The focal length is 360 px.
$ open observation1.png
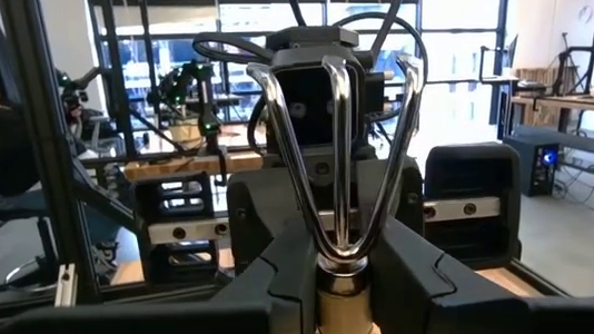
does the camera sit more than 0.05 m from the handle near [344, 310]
Yes
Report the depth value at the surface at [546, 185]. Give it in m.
3.13
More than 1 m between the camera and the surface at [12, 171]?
Yes
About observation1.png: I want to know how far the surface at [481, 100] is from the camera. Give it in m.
4.70
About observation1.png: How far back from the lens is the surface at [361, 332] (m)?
0.09
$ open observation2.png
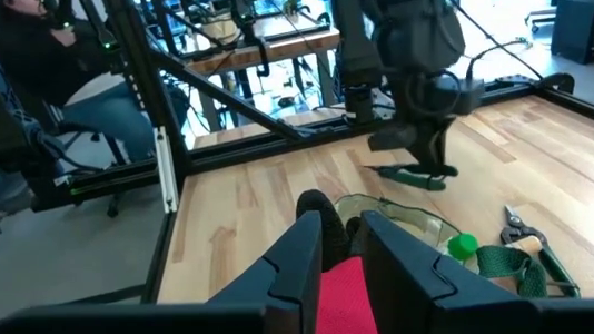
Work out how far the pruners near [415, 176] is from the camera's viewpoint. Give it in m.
0.52
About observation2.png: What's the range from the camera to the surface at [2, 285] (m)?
1.85
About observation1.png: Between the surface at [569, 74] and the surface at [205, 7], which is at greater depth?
surface at [205, 7]
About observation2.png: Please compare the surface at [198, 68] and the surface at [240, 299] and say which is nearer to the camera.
surface at [240, 299]
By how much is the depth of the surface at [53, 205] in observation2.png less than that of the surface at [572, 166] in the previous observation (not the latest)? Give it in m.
2.37
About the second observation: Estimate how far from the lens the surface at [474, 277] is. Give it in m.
0.06
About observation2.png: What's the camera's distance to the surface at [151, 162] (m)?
0.72
